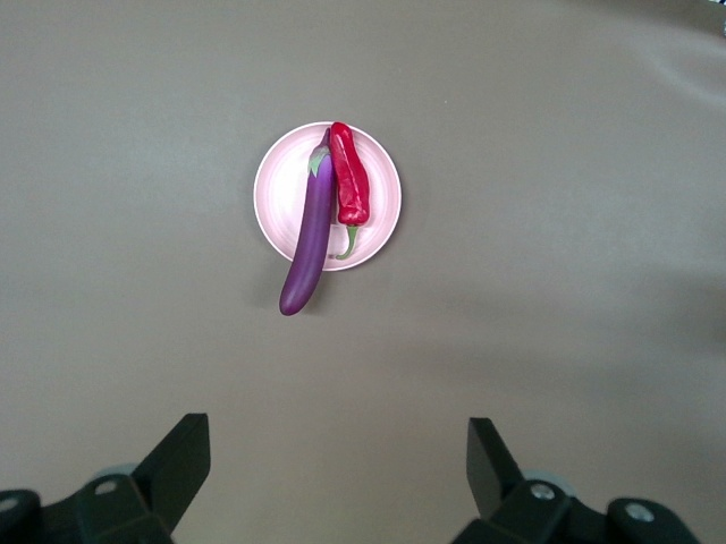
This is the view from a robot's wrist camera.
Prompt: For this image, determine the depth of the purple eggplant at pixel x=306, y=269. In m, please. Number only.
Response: 0.560

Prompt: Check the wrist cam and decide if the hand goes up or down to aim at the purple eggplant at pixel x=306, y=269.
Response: up

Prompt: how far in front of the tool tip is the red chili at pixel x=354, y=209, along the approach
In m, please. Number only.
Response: 0.428

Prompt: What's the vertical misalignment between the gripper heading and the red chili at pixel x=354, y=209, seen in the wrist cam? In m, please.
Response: 0.115 up

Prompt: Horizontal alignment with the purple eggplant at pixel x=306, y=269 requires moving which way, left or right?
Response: left

